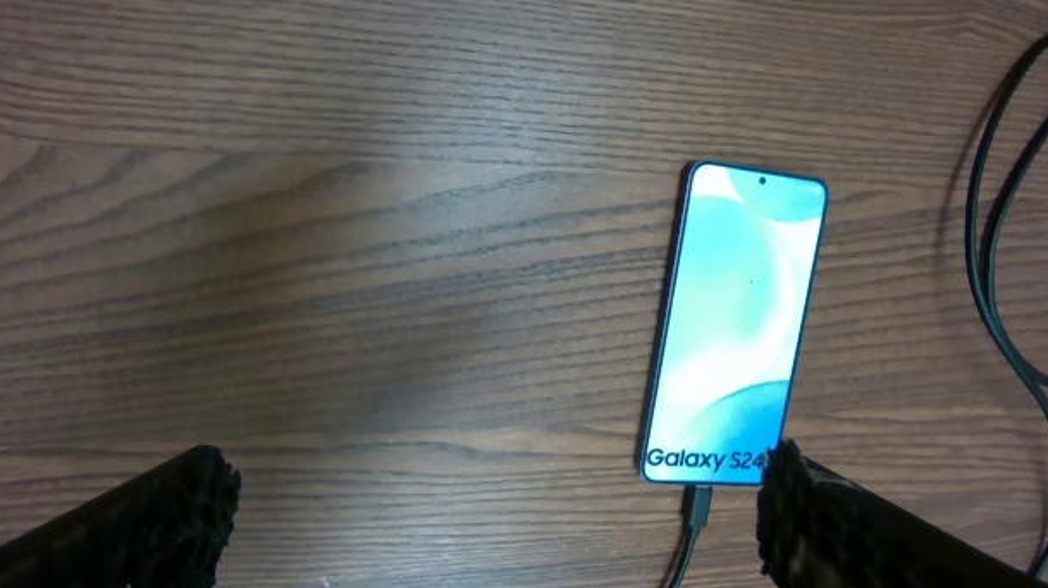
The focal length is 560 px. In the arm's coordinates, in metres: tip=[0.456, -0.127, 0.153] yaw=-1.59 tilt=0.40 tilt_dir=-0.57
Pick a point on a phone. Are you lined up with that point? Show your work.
Phone: at (745, 245)
Spot straight below the gripper: (425, 314)
Error right in the picture ≈ 0.151 m
Error up in the picture ≈ 0.031 m
Picture right, in the arm's axes = (cos(yaw), sin(yaw)) = (cos(-1.59), sin(-1.59)) = (-0.019, -1.000)
Picture up, in the arm's axes = (-sin(yaw), cos(yaw)) = (1.000, -0.019)
Move = error right * picture right + error up * picture up = 0.151 * (-0.019, -1.000) + 0.031 * (1.000, -0.019) = (0.028, -0.152) m
Goal = tip + move = (0.456, -0.127) + (0.028, -0.152) = (0.484, -0.279) m
Distance to move = sqrt(0.028^2 + (-0.152)^2) = 0.155 m
Lined up (within 0.02 m)? 0.155 >= 0.02, so no
